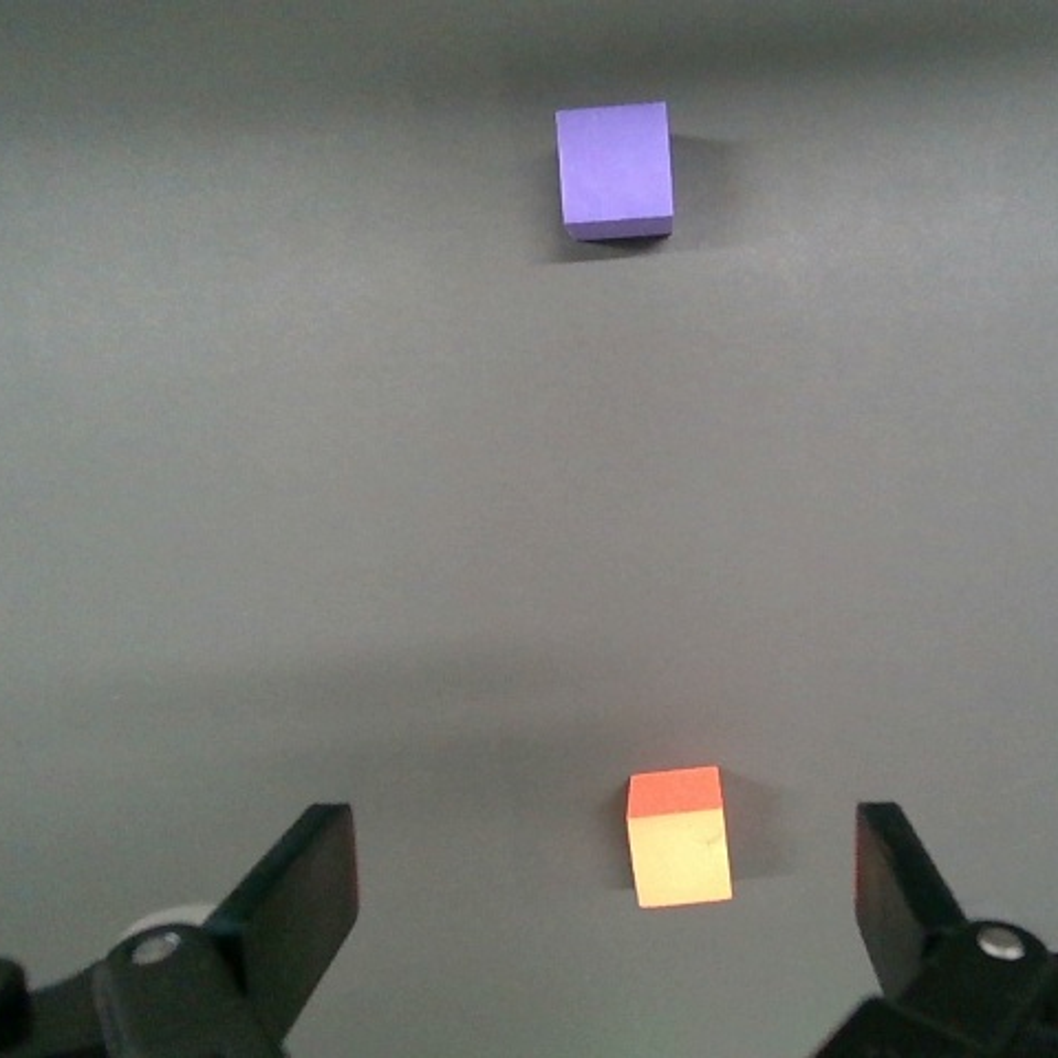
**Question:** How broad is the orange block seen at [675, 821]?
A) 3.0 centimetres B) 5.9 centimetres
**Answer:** B)

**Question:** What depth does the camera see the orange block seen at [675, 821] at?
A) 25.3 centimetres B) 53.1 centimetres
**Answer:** B)

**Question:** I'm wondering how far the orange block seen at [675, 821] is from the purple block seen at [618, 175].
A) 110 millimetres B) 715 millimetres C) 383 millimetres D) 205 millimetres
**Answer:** C)

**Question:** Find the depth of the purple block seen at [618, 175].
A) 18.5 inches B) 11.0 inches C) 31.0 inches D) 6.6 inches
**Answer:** A)

